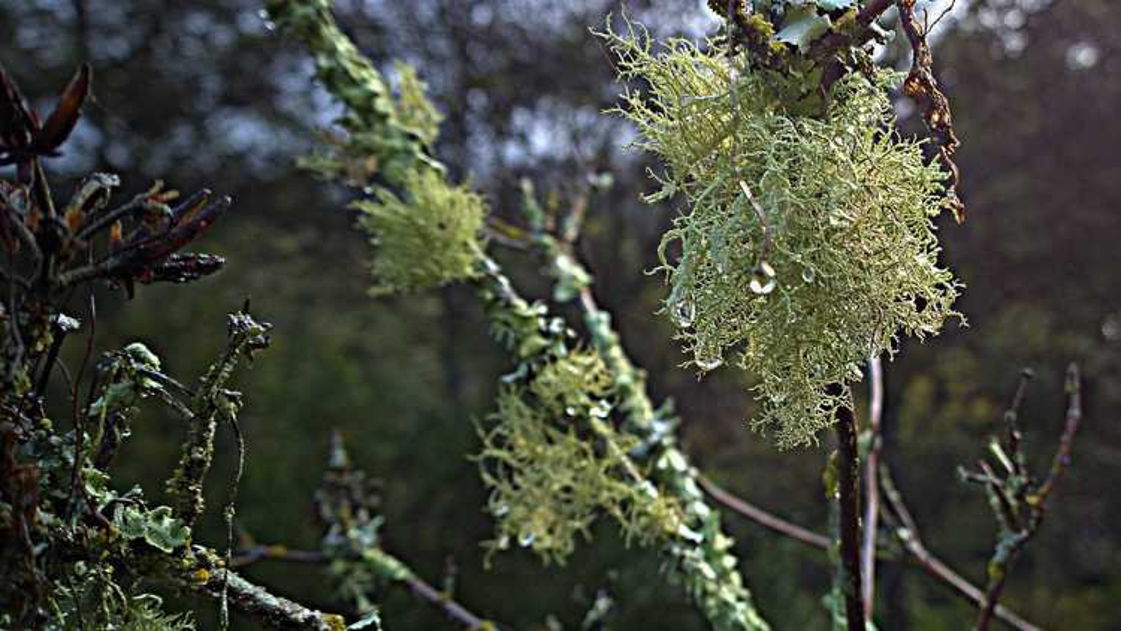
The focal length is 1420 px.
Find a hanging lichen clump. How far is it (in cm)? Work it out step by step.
Pixel: (788, 223)
Opposite edges: (692, 44), (860, 376)
Apparent size = √((860 - 692)² + (376 - 44)²) = 372 px
Physical size ≈ 6.2 cm
Depth = focal length × physical size / apparent size = 1420 × 6.2 / 372 = 23.7 cm
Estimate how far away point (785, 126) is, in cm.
23.0
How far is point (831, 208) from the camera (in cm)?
23.1
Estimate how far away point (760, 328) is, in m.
0.239
